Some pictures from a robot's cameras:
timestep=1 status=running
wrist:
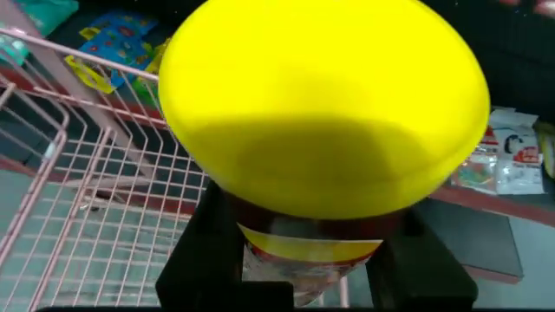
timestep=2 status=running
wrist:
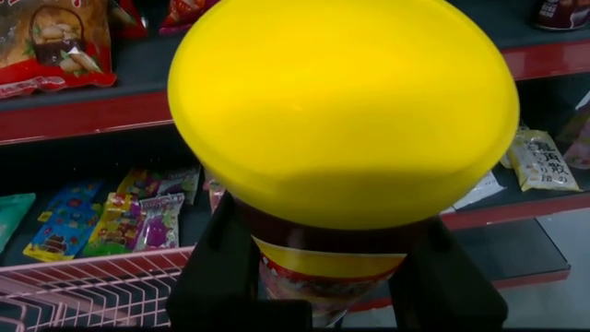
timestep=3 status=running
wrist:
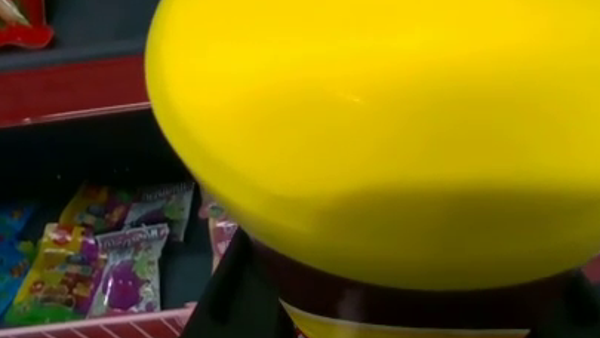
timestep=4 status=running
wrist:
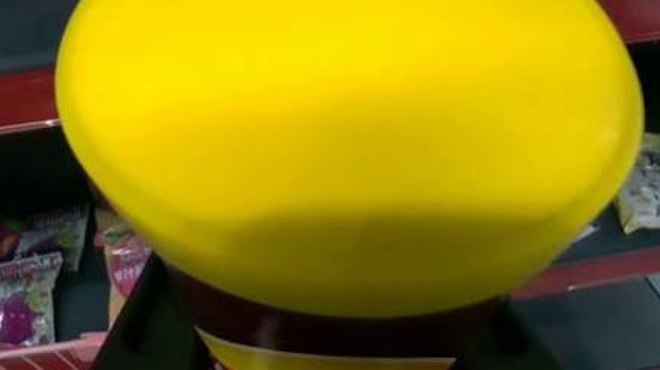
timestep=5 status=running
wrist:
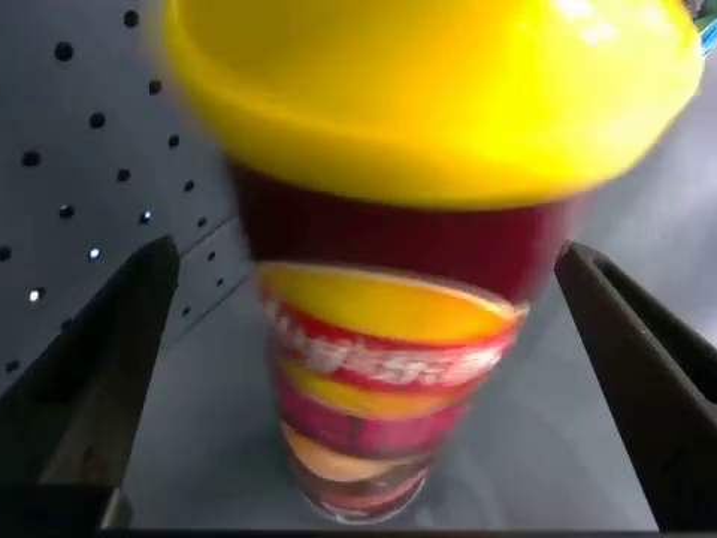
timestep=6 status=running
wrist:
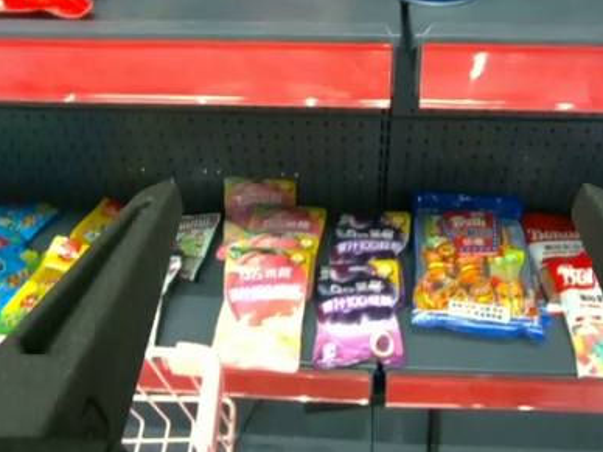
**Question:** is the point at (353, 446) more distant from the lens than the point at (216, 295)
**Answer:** Yes.

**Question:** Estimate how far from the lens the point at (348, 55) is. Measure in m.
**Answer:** ~0.317m.

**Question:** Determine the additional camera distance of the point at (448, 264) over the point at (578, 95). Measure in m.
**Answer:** ~0.360m.

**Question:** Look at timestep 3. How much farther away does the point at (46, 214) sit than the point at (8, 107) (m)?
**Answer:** ~0.466m.

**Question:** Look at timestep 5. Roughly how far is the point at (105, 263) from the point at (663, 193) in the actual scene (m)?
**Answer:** ~0.351m.

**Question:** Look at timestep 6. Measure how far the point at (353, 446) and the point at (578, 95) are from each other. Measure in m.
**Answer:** ~0.808m.

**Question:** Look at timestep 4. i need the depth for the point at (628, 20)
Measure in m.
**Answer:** ~0.425m.

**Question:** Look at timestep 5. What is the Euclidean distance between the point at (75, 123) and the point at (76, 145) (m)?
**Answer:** ~0.009m.

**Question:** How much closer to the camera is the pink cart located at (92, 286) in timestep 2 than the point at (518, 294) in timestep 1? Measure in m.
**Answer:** 0.607m.

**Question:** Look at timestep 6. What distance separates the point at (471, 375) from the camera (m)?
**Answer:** ~0.585m.

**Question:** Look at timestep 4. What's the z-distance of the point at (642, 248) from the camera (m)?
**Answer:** ~0.775m.

